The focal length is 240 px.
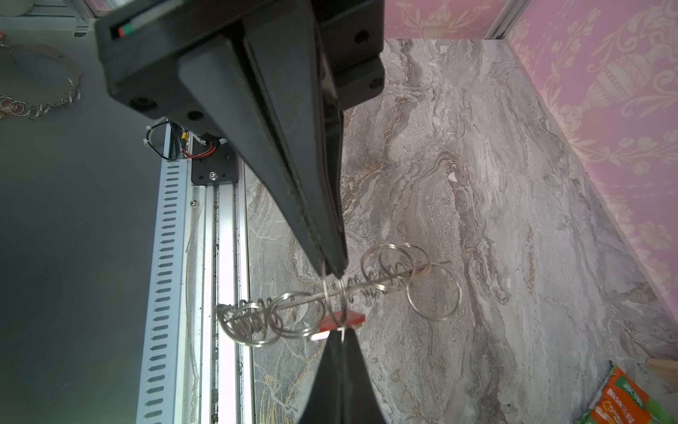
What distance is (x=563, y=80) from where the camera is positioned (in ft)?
1.881

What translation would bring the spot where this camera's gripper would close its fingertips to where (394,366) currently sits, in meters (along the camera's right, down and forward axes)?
(0.076, 0.160, 0.240)

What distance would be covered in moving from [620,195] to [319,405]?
2.394ft

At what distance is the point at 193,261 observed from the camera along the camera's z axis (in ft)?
1.142

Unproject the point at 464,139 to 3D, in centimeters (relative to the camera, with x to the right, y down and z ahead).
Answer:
(26.4, -13.3, 51.0)

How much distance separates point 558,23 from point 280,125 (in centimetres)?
83.1

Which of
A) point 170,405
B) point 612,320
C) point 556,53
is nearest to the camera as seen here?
point 170,405

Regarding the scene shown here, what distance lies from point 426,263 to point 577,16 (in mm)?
641

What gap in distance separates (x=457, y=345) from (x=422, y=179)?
26.3 centimetres

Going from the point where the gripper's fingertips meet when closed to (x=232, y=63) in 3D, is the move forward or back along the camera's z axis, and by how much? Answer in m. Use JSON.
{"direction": "back", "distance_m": 0.021}

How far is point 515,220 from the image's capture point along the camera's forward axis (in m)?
0.452

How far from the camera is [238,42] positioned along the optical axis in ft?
0.251

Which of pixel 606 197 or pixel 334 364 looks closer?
pixel 334 364

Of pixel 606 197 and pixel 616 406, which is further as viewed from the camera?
pixel 606 197

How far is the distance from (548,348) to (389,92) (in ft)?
1.706

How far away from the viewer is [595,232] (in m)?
0.468

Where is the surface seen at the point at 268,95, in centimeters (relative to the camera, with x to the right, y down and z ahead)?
(-2.3, -3.3, 7.6)

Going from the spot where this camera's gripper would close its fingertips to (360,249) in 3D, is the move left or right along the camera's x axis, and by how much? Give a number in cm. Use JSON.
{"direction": "right", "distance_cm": 3.3}

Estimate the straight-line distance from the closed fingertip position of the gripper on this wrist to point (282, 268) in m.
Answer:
0.284

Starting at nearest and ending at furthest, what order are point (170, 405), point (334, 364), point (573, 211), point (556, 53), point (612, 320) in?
point (334, 364)
point (170, 405)
point (612, 320)
point (573, 211)
point (556, 53)

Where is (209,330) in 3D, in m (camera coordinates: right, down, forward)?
(-0.177, 0.156, 0.320)

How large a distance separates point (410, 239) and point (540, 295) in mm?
236

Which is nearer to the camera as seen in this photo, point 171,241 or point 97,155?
point 171,241

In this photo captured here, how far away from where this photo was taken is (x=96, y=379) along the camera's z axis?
285mm

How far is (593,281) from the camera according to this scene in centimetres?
42.7

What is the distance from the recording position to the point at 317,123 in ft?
0.252

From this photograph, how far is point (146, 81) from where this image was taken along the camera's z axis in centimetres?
8.0
